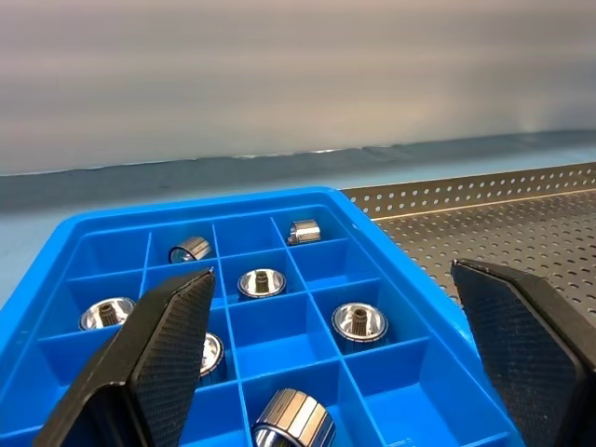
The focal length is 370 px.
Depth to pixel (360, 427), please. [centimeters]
19 cm.
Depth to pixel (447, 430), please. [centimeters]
21 cm.
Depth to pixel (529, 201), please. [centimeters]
56 cm.
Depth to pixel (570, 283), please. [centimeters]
39 cm.
